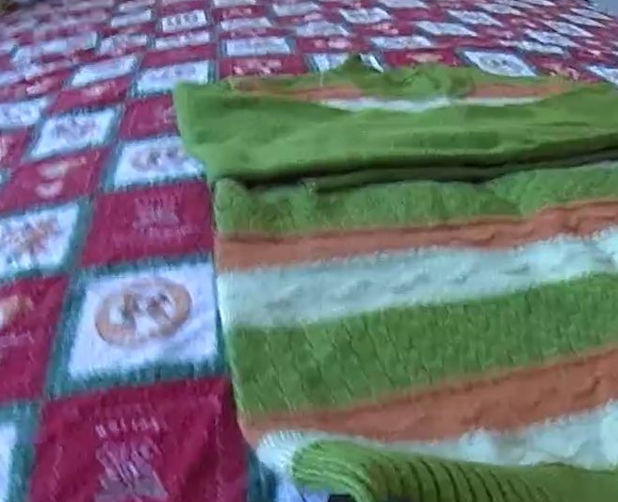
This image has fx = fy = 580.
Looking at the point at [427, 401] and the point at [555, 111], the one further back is the point at [555, 111].
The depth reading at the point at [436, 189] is 35.2 cm.
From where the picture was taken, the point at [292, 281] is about 27.3 cm away.
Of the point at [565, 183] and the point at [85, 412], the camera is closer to the point at [85, 412].
